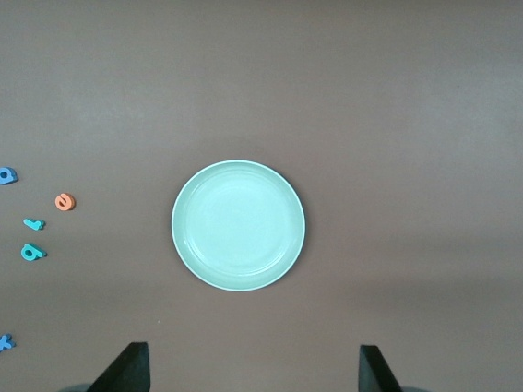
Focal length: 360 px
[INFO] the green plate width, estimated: 8 inches
